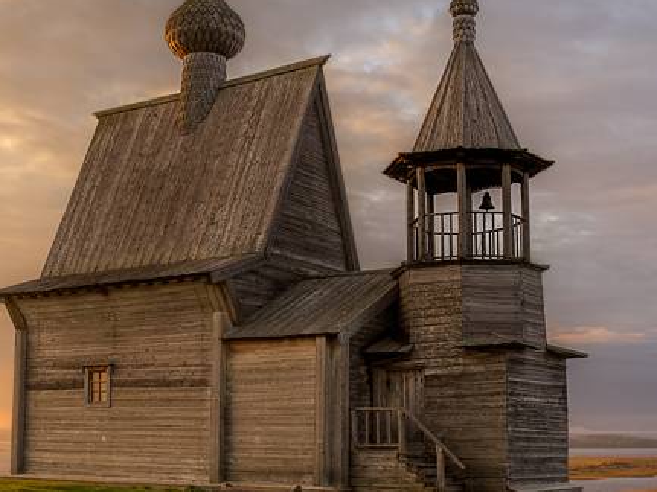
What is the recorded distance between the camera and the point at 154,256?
29085 millimetres

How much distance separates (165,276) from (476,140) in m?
8.99

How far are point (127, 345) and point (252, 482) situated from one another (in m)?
6.07

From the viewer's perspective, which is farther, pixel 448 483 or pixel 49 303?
pixel 49 303

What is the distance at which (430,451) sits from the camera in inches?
941

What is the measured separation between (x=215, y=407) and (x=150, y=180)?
31.3 ft

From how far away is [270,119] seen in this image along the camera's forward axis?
29.9m

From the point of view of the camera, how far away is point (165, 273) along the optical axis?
87.7ft

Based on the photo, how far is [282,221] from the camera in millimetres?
28374

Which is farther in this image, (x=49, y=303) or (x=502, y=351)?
(x=49, y=303)

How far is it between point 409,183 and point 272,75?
7.31 meters

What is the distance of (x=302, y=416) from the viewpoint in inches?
938

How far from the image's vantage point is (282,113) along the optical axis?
2973cm

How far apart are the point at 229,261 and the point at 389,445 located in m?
6.70

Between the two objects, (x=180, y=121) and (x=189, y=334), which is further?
(x=180, y=121)

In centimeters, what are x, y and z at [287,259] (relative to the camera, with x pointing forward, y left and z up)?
(2812, 124, -41)

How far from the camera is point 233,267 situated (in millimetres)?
25779

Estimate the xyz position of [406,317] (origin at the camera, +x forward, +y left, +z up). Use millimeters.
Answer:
(25127, -1971, -1871)

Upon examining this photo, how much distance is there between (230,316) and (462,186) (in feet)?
22.7

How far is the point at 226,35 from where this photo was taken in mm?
32969

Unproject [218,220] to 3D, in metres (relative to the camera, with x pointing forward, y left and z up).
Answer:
(28.59, 3.29, 0.76)
